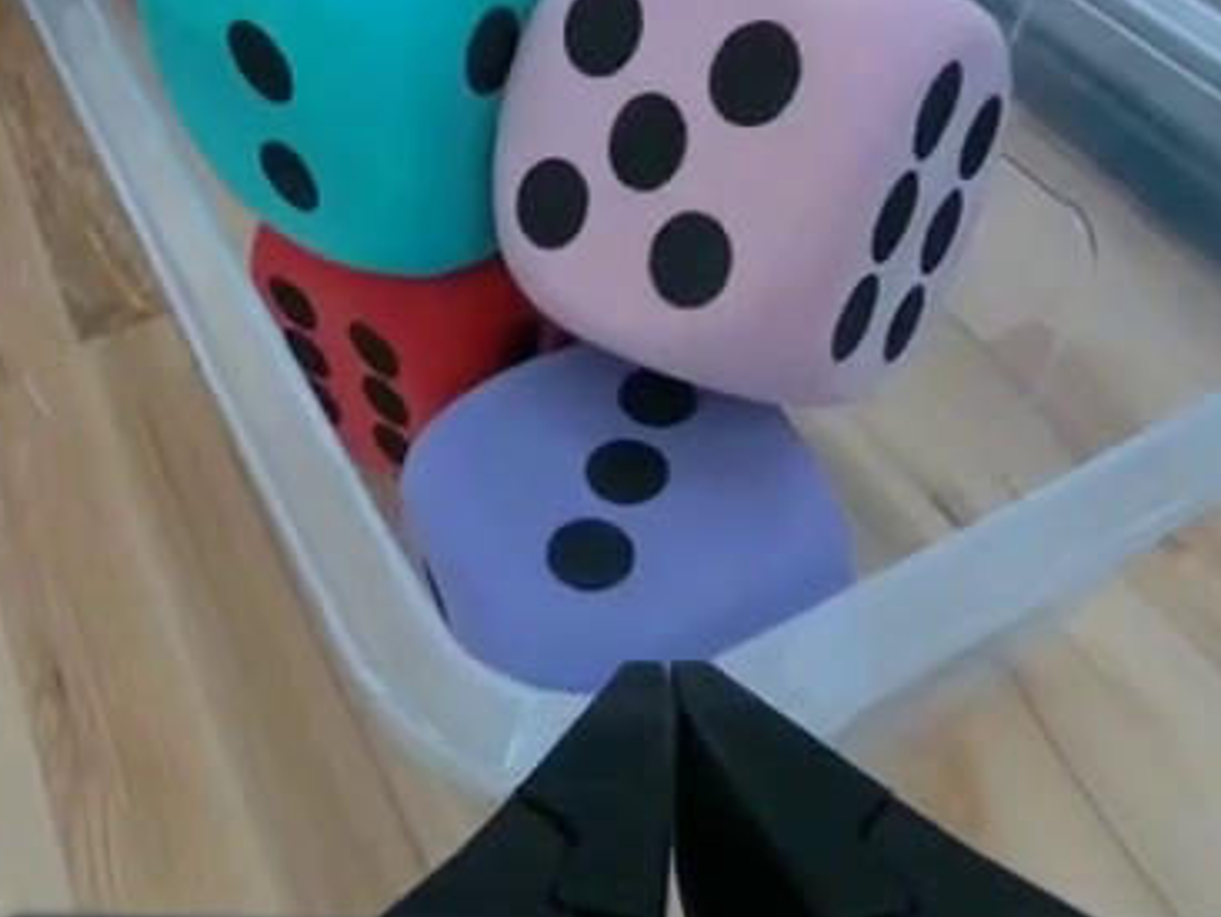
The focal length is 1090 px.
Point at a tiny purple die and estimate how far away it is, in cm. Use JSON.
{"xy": [625, 525], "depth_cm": 21.6}
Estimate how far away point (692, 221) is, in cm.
19.5
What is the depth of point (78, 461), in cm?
33.4
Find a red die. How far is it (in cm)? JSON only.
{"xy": [405, 341], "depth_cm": 26.1}
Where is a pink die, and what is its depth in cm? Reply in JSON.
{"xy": [752, 111], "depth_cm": 18.7}
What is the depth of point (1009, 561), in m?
0.134
